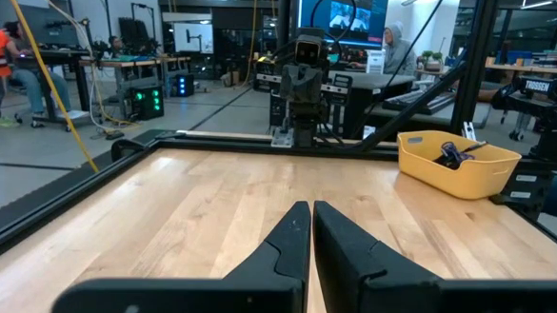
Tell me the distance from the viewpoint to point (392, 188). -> about 592 mm
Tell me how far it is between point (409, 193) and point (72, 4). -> about 5661 mm
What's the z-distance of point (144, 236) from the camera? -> about 412 mm
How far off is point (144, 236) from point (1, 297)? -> about 148 mm
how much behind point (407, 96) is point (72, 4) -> about 3461 mm
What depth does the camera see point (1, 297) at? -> about 302 mm
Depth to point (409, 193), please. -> about 570 mm
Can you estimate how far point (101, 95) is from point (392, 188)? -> about 5185 mm
